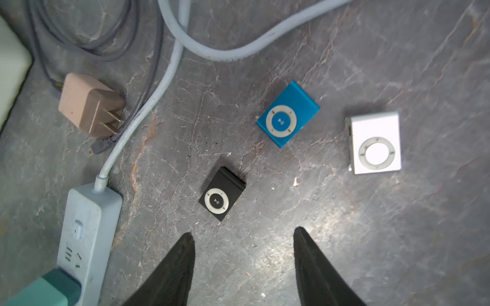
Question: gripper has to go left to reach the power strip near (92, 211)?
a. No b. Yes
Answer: b

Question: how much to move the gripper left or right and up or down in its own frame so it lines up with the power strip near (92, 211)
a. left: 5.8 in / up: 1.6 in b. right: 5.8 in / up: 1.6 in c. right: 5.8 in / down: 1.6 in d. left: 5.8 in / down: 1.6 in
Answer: d

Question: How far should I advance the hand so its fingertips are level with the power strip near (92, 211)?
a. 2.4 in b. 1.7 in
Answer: a

